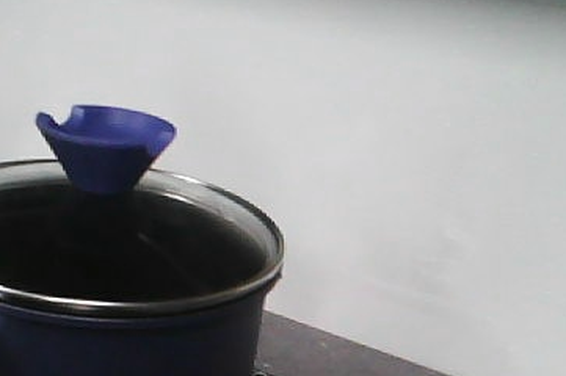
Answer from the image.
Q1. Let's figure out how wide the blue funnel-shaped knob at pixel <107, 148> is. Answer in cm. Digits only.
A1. 4.6

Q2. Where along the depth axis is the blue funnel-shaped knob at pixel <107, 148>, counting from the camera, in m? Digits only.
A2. 0.311

